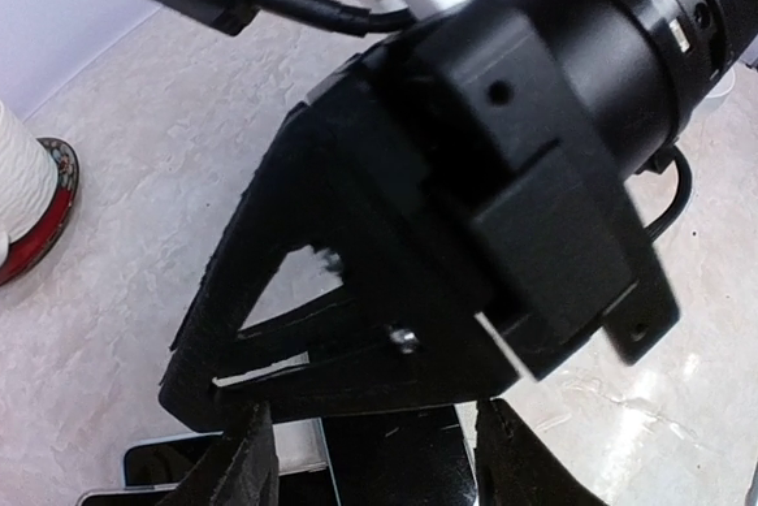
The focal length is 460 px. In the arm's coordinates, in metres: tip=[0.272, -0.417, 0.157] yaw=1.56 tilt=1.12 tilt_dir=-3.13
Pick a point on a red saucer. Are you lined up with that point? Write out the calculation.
Red saucer: pixel (27, 251)
Spot straight below the gripper: (374, 421)
Gap right in the picture ~ -0.269 m
Gap up in the picture ~ 0.127 m
Picture right, in the arm's axes = (cos(yaw), sin(yaw)) = (cos(1.56), sin(1.56)) = (0.011, 1.000)
Picture up, in the arm's axes = (-sin(yaw), cos(yaw)) = (-1.000, 0.011)
Move = gap right * picture right + gap up * picture up = -0.269 * (0.011, 1.000) + 0.127 * (-1.000, 0.011) = (-0.130, -0.268) m
New position = tip + move = (0.272, -0.417) + (-0.130, -0.268) = (0.142, -0.685) m
Distance to move = sqrt((-0.130)**2 + (-0.268)**2) = 0.298 m
Lined up (within 0.02 m)? 0.298 >= 0.02, so no
